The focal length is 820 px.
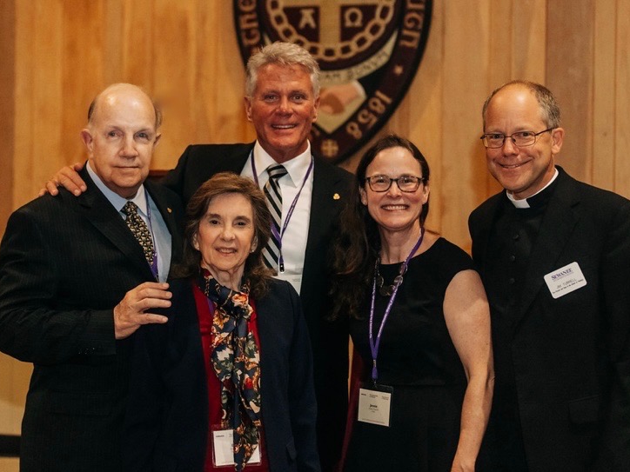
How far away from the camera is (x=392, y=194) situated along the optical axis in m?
2.55

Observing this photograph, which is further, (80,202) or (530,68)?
(530,68)

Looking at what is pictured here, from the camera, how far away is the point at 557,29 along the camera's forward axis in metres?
3.71

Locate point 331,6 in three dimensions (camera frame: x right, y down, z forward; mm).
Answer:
(76, -1087, 3890)

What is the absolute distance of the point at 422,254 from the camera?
258cm

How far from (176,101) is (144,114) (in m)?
1.60

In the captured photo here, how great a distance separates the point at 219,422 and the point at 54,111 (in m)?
2.54

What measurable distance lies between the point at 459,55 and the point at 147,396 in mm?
2293

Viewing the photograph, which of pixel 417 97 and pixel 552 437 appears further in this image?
pixel 417 97

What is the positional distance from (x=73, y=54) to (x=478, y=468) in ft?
9.65

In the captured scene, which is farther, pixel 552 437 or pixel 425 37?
pixel 425 37

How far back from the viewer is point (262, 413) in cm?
230

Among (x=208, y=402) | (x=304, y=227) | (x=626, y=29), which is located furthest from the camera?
(x=626, y=29)

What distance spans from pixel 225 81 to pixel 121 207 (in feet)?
5.37

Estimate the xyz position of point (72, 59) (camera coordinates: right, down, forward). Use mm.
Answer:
(-1243, -906, 4219)

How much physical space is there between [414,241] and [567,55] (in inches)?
62.4

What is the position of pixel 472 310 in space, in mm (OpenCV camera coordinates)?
(475, 225, 2471)

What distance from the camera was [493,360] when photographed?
2.55 meters

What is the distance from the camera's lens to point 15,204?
4.28 meters

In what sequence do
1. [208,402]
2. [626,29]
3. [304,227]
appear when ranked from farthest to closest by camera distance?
1. [626,29]
2. [304,227]
3. [208,402]

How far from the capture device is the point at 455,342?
247cm

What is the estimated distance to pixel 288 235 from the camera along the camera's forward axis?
2.98 m

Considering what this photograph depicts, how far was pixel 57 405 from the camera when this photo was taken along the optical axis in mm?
2403
